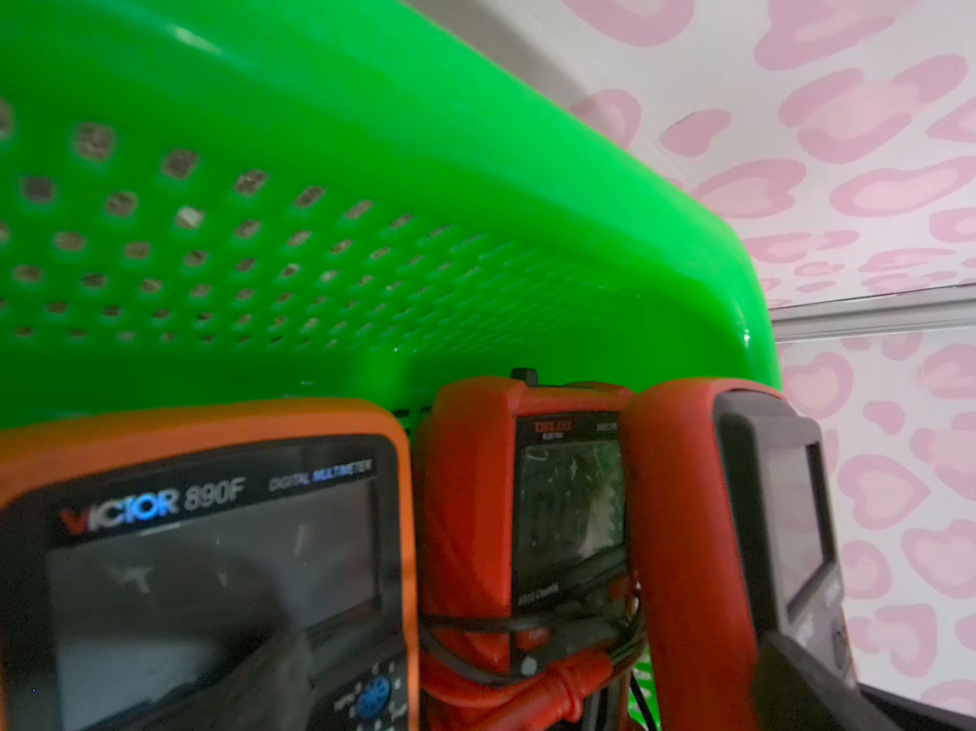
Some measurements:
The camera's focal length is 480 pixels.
If this picture were projected onto a screen, which side would the green basket near 105,200 be on for the audience in front: right or left?

left

Which side of the image centre has room free of the green basket near 105,200, right or left?

right

